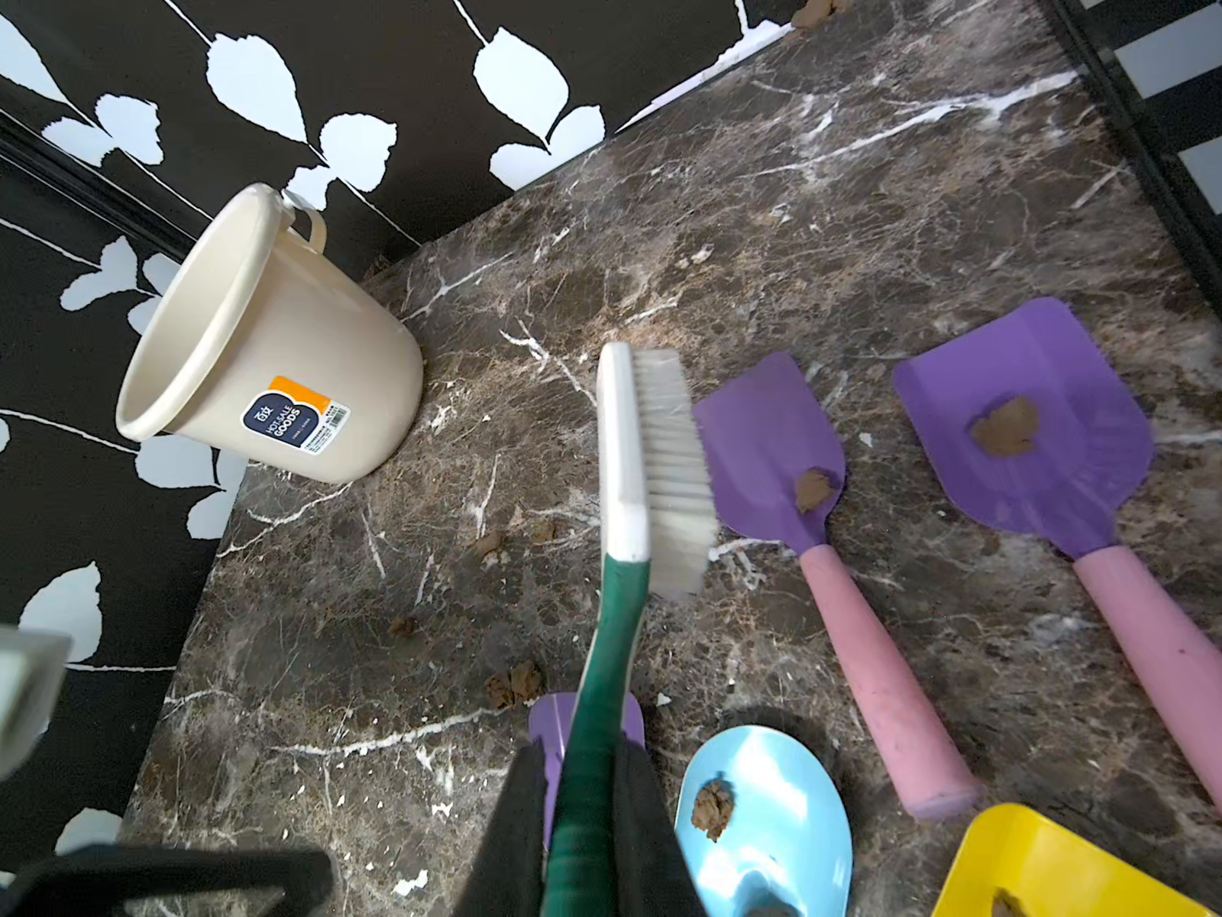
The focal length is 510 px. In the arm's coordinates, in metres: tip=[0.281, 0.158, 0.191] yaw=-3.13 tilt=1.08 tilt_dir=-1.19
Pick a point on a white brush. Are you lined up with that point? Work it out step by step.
White brush: pixel (650, 461)
Spot straight below the gripper: (578, 764)
Offset right in the picture ≈ 0.009 m
Offset up in the picture ≈ 0.067 m
Picture right, in the arm's axes = (cos(yaw), sin(yaw)) = (cos(-3.13), sin(-3.13)) = (-1.000, -0.012)
Picture up, in the arm's axes = (-sin(yaw), cos(yaw)) = (0.012, -1.000)
Move = offset right × picture right + offset up × picture up = 0.009 × (-1.000, -0.012) + 0.067 × (0.012, -1.000) = (-0.008, -0.067) m
Target = tip + move = (0.281, 0.158) + (-0.008, -0.067) = (0.273, 0.091) m
Distance to move = √((-0.008)² + (-0.067)²) = 0.067 m
Lined up (within 0.02 m)? 0.067 ≥ 0.02, so no
